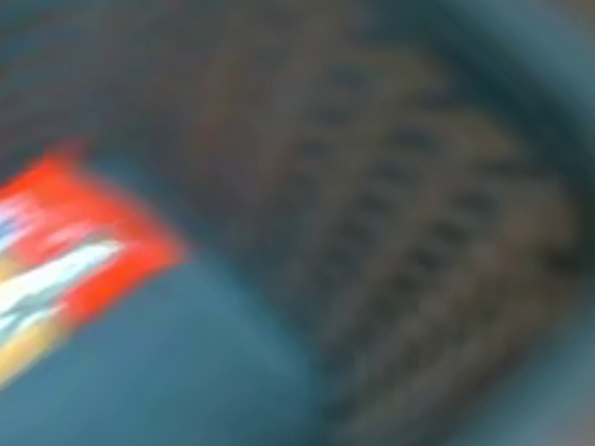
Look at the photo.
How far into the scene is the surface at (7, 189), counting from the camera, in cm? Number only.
49

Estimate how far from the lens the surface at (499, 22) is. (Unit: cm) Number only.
31

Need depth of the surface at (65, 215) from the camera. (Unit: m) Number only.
0.49

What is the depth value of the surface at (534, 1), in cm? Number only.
31

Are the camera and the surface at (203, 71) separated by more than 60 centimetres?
no

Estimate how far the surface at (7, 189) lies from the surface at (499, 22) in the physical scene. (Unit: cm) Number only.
29

